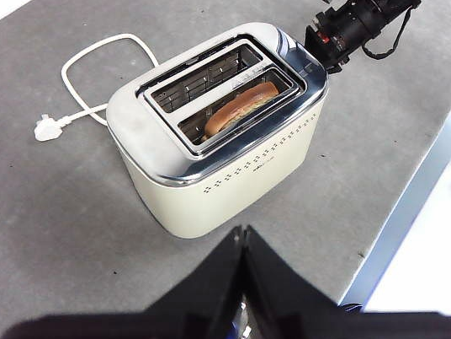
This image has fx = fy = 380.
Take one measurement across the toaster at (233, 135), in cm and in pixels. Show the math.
Actual span ≈ 21.2 cm
Edges: (182, 53), (268, 190)
Span in pixels = √((268 - 182)² + (190 - 53)²) = 162 px
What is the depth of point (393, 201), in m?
0.569
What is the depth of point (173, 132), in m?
0.393
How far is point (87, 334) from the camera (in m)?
0.054
